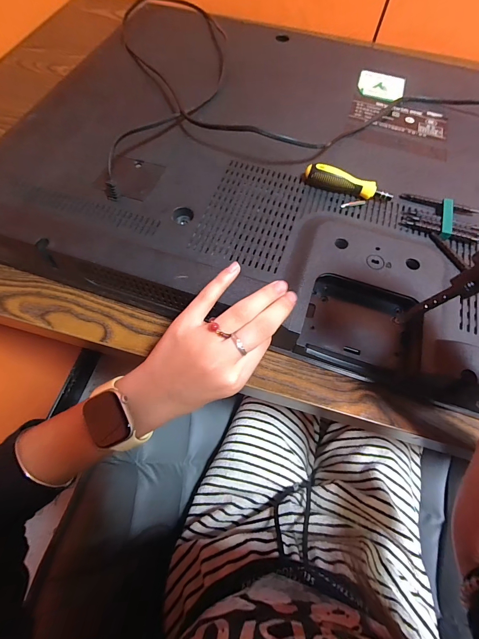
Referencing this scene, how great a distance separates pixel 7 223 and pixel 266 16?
2.201 feet

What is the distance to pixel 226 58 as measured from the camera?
43.1cm

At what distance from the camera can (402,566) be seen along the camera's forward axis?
1.374 ft

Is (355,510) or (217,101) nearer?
(217,101)

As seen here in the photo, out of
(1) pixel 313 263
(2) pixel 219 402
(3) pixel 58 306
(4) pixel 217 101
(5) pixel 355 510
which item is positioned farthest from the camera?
(2) pixel 219 402

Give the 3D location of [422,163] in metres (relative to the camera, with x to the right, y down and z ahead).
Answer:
(0.219, -0.186, 0.363)

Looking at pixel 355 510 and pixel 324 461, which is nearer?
pixel 355 510

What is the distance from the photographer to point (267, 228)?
31.5cm

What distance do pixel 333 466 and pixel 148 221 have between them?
0.468 m

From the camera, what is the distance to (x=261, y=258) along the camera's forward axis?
29.9 cm

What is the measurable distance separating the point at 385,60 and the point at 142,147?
0.394 meters

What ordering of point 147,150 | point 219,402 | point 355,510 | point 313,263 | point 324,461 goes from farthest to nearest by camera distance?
point 219,402 → point 324,461 → point 355,510 → point 147,150 → point 313,263

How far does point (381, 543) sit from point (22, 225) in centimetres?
59.2

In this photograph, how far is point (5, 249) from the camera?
11.98 inches

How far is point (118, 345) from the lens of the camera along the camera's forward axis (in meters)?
0.303

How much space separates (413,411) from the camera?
28.9cm

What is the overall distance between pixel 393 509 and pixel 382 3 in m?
0.824

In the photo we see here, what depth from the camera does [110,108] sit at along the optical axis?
15.32 inches

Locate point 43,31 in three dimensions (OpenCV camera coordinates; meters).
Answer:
(-0.350, -0.514, 0.542)

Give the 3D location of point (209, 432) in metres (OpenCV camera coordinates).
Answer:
(-0.055, 0.209, 0.562)

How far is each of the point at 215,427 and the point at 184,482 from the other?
0.342 feet

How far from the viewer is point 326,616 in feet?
0.770

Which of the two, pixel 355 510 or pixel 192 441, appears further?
pixel 192 441
